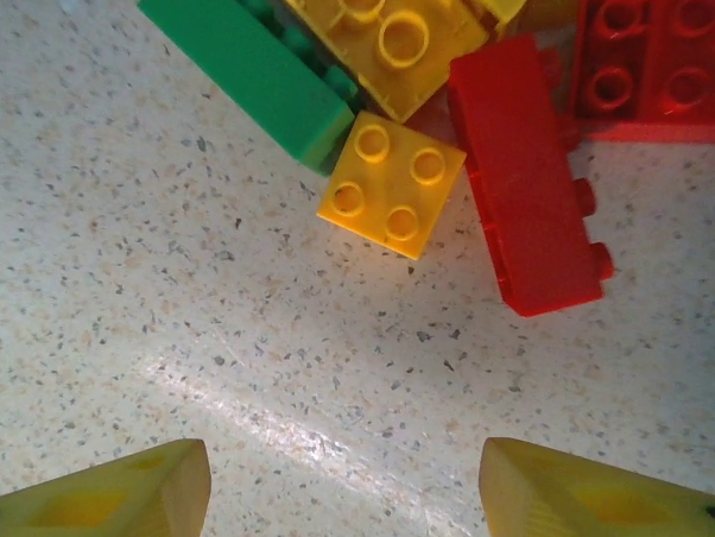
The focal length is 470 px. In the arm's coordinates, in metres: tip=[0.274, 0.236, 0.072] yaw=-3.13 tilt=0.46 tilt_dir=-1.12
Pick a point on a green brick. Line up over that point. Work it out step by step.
Green brick: at (252, 71)
Where the gripper would land: (380, 387)
Gap right in the image ≈ -0.028 m
Gap up in the image ≈ 0.089 m
Image right, in the arm's axes = (cos(yaw), sin(yaw)) = (cos(-3.13), sin(-3.13)) = (-1.000, -0.012)
Image up, in the arm's axes = (-sin(yaw), cos(yaw)) = (0.012, -1.000)
Move = gap right × image right + gap up × image up = -0.028 × (-1.000, -0.012) + 0.089 × (0.012, -1.000) = (0.029, -0.089) m
Goal = tip + move = (0.274, 0.236) + (0.029, -0.089) = (0.303, 0.147) m
Distance to move = √(0.029² + (-0.089)²) = 0.094 m
Lined up to begin with (within 0.02 m)? 0.094 ≥ 0.02, so no
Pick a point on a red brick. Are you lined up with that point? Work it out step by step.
Red brick: at (525, 178)
Where the gripper would land: (380, 387)
Gap right in the image ≈ 0.039 m
Gap up in the image ≈ 0.060 m
Image right, in the arm's axes = (cos(yaw), sin(yaw)) = (cos(-3.13), sin(-3.13)) = (-1.000, -0.012)
Image up, in the arm's axes = (-sin(yaw), cos(yaw)) = (0.012, -1.000)
Move = gap right × image right + gap up × image up = 0.039 × (-1.000, -0.012) + 0.060 × (0.012, -1.000) = (-0.038, -0.060) m
Goal = tip + move = (0.274, 0.236) + (-0.038, -0.060) = (0.236, 0.176) m
Distance to move = √((-0.038)² + (-0.060)²) = 0.071 m
Lined up (within 0.02 m)? 0.071 ≥ 0.02, so no
